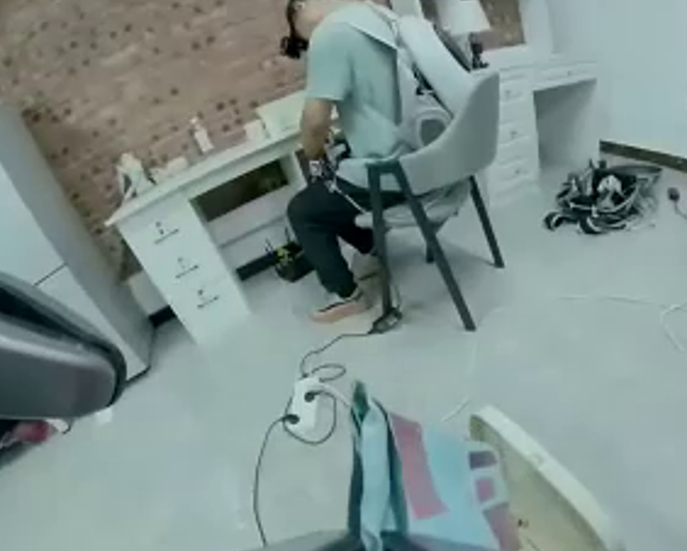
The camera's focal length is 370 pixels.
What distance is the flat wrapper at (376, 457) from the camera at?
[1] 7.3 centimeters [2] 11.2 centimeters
[2] 11.2 centimeters
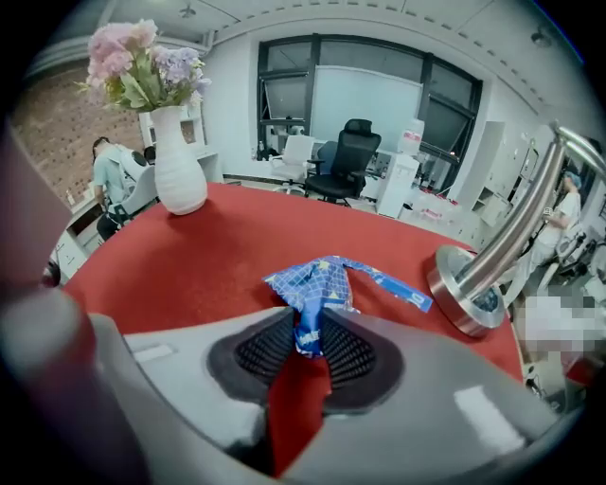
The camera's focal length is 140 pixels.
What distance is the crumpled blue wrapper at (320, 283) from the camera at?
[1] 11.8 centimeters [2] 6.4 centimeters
[1] 11.8 centimeters
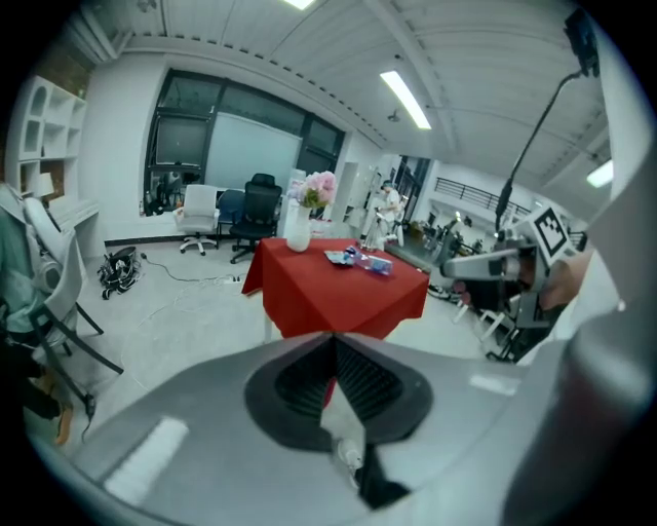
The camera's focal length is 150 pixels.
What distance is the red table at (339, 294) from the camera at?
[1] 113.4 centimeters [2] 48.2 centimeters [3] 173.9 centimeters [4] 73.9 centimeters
[2] 48.2 centimeters
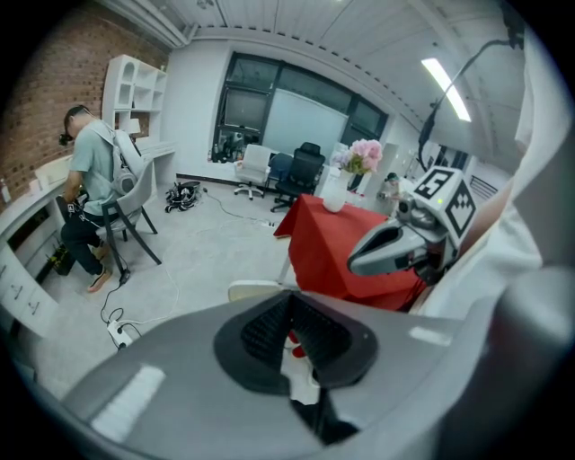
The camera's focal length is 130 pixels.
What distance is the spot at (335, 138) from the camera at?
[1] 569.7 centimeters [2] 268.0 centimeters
[2] 268.0 centimeters
